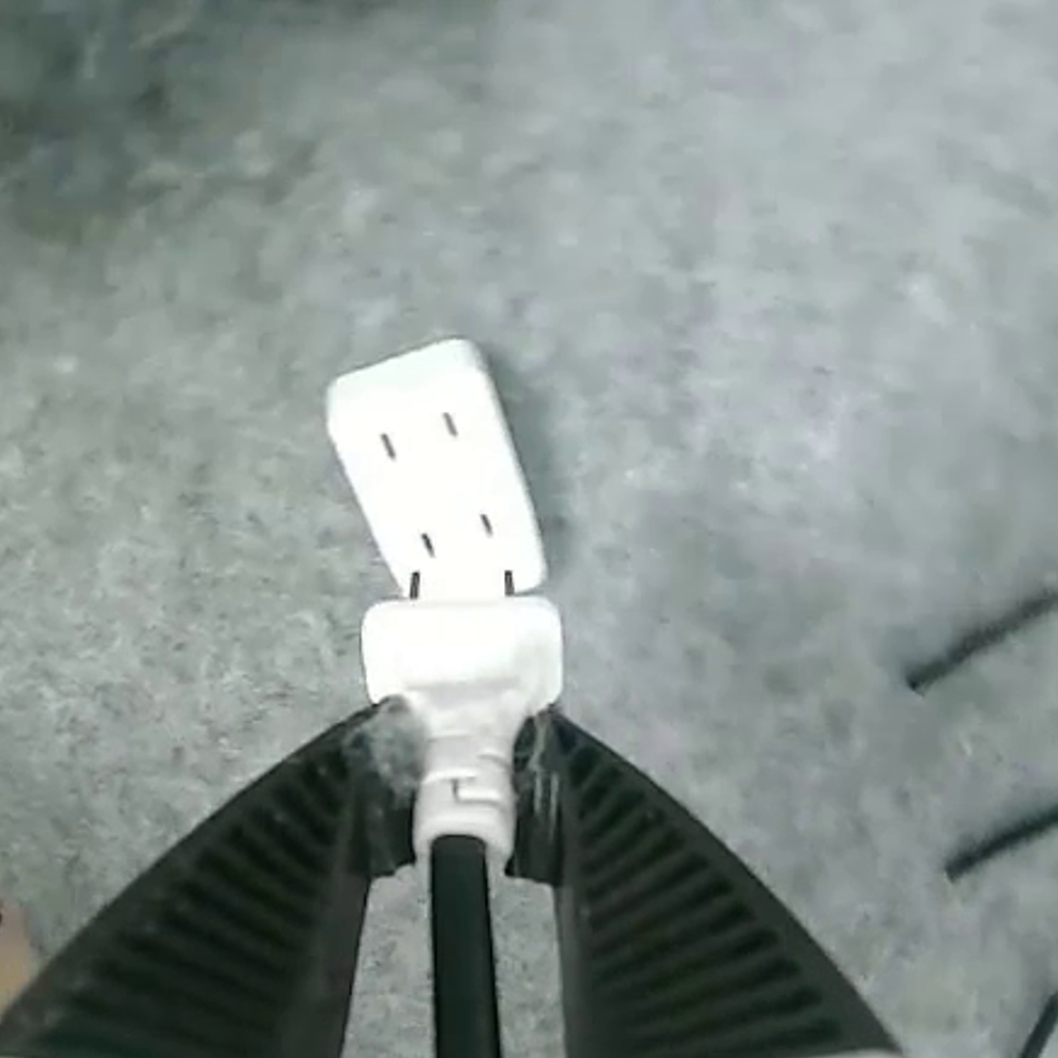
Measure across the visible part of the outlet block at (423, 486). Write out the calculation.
Physical size ~ 3.1 cm
Edges: (360, 508), (514, 456)
Apparent size = sqrt((514 - 360)**2 + (508 - 456)**2) = 163 px
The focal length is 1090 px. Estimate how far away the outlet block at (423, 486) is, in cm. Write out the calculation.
Depth = focal length * physical size / apparent size = 1090 * 3.1 / 163 = 20.7 cm
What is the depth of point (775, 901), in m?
0.097
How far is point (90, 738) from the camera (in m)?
0.243
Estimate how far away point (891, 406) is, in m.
0.233
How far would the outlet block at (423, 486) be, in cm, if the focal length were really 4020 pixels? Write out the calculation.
Depth = focal length * physical size / apparent size = 4020 * 3.1 / 163 = 76.5 cm
